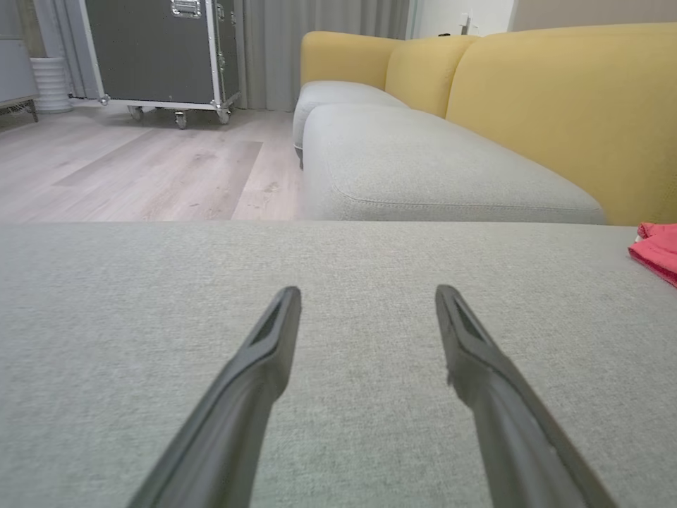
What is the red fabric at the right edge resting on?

The red fabric is resting on the grey upholstered surface in the foreground.

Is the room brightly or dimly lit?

The room is fairly brightly lit, with soft, even light and no harsh shadows.

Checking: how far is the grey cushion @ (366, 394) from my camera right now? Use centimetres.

16.7 centimetres

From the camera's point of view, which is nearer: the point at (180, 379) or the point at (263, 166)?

The point at (180, 379)

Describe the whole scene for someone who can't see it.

Two dark gripper fingers reach over a grey fabric surface, with a bit of red cloth at the right edge. Beyond it is a sofa with grey seats and a yellow back, standing on a pale wood-look floor. In the background are a dark case on wheels, a grey curtain and a white ribbed pot.

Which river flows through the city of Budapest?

The Danube

